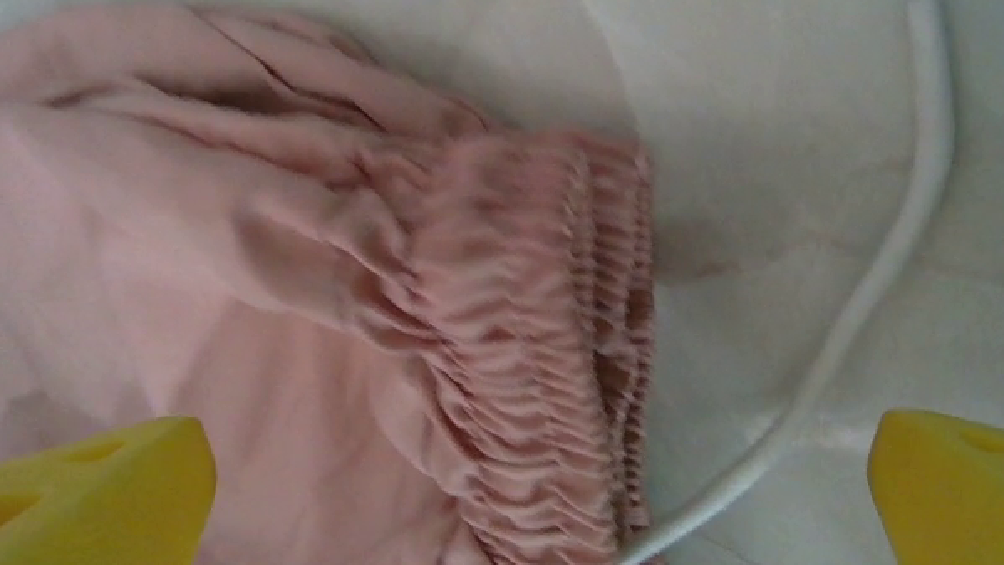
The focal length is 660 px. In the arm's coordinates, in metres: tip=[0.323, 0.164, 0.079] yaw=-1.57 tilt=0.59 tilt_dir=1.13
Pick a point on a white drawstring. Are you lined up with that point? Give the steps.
White drawstring: pixel (875, 274)
Where the gripper would land: (691, 301)
Offset right in the picture ≈ 0.036 m
Offset up in the picture ≈ 0.013 m
Picture right, in the arm's axes = (cos(yaw), sin(yaw)) = (cos(-1.57), sin(-1.57)) = (0.001, -1.000)
Picture up, in the arm's axes = (-sin(yaw), cos(yaw)) = (1.000, 0.001)
Move = offset right * picture right + offset up * picture up = 0.036 * (0.001, -1.000) + 0.013 * (1.000, 0.001) = (0.013, -0.036) m
Target = tip + move = (0.323, 0.164) + (0.013, -0.036) = (0.336, 0.128) m
Length of the move = sqrt(0.013^2 + (-0.036)^2) = 0.038 m
Lined up (within 0.02 m)? 0.038 >= 0.02, so no
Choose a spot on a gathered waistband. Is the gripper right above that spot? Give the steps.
Gathered waistband: pixel (537, 352)
Where the gripper would land: (691, 301)
Offset right in the picture ≈ -0.014 m
Offset up in the picture ≈ 0.002 m
Picture right, in the arm's axes = (cos(yaw), sin(yaw)) = (cos(-1.57), sin(-1.57)) = (0.001, -1.000)
Picture up, in the arm's axes = (-sin(yaw), cos(yaw)) = (1.000, 0.001)
Move = offset right * picture right + offset up * picture up = -0.014 * (0.001, -1.000) + 0.002 * (1.000, 0.001) = (0.002, 0.014) m
Target = tip + move = (0.323, 0.164) + (0.002, 0.014) = (0.325, 0.178) m
Length of the move = sqrt(0.002^2 + 0.014^2) = 0.014 m
Lined up (within 0.02 m)? 0.014 < 0.02, so yes
